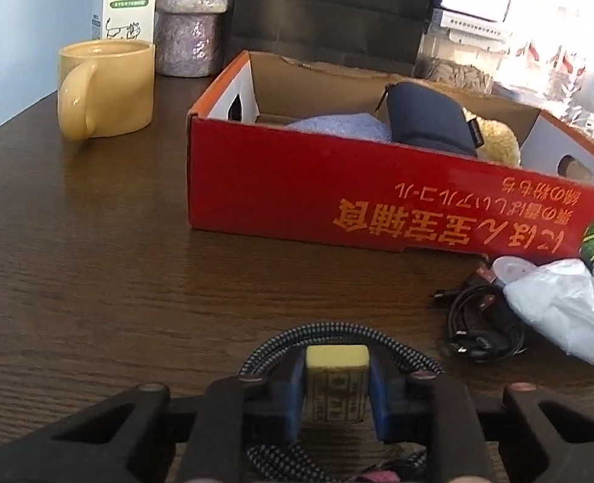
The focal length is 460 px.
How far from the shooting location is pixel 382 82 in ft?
1.431

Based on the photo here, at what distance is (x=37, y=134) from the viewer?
382 millimetres

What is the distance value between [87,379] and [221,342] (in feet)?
0.208

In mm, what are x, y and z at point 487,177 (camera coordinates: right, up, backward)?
(109, 37, -246)

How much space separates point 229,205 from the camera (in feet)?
0.863

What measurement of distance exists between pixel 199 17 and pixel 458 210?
1.555 ft

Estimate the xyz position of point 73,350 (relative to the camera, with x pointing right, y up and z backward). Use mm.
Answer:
(-101, -48, -184)

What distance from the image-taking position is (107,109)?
0.370 m

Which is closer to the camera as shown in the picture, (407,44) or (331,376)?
(331,376)

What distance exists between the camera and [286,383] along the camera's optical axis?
10.4 centimetres

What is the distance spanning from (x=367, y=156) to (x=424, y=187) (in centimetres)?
3.8

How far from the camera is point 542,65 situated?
0.631 meters

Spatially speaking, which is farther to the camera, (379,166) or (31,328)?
(379,166)

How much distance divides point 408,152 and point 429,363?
11.3 centimetres

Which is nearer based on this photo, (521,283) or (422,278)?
(521,283)

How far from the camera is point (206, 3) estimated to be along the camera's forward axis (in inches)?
21.21

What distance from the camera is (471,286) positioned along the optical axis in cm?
23.9

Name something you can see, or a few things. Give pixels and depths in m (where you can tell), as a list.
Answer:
- small yellow block (337, 382): 0.128 m
- yellow mug (106, 97): 0.363 m
- coiled braided cable (334, 334)
- red cardboard box (402, 198): 0.255 m
- white crumpled bag (568, 308): 0.206 m
